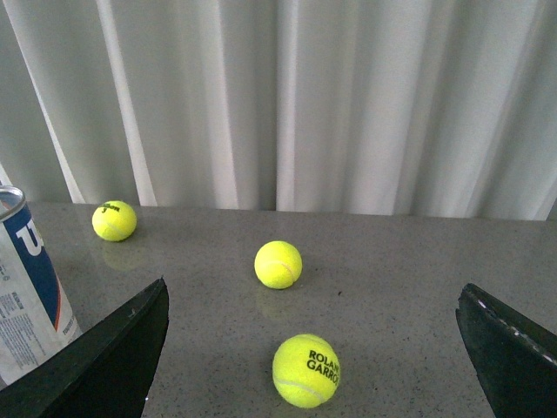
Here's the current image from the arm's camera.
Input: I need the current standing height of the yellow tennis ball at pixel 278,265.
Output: ~0.062m
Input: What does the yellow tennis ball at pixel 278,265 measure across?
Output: ~0.066m
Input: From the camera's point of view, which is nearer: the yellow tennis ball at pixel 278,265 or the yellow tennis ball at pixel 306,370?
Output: The yellow tennis ball at pixel 306,370
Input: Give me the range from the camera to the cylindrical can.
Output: ~0.297m
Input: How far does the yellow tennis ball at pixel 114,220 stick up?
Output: ~0.065m
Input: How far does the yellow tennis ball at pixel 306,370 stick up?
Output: ~0.067m
